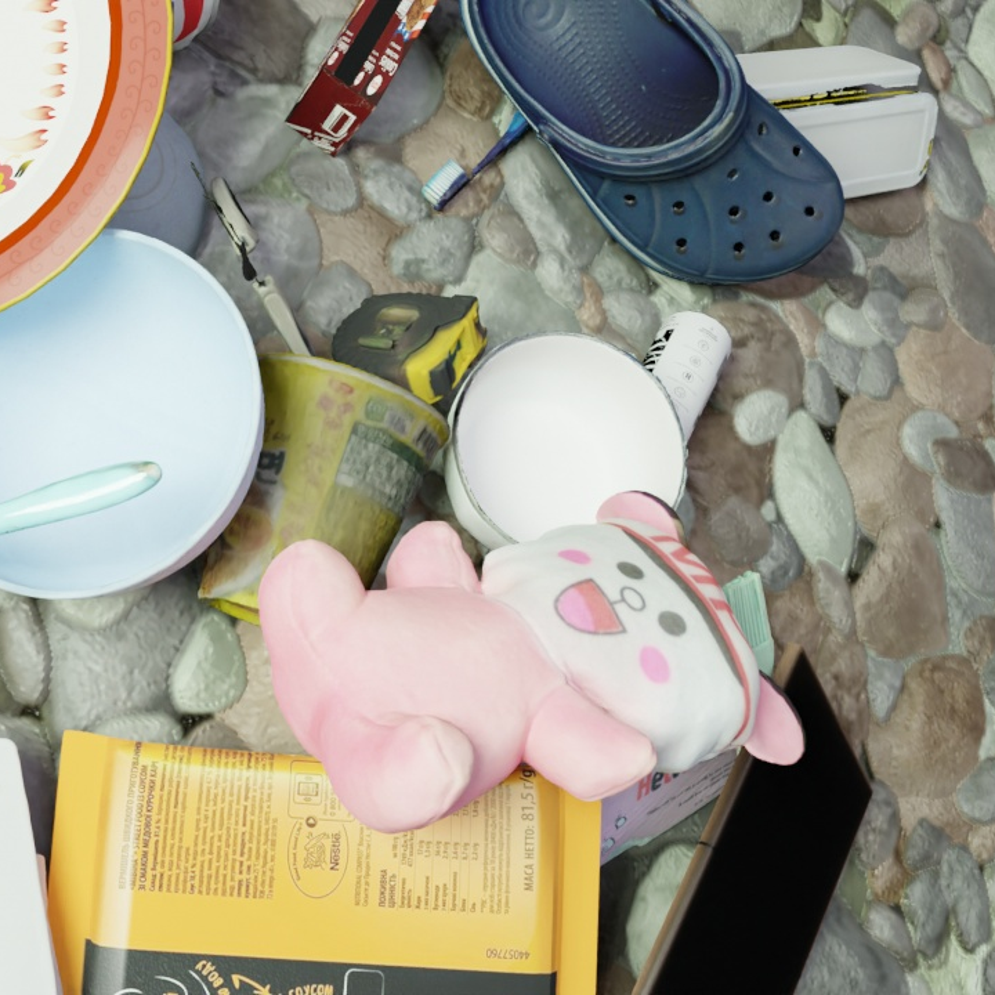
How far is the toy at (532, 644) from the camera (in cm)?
50.5
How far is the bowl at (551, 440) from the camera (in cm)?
61.7
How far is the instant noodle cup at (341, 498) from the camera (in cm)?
55.9
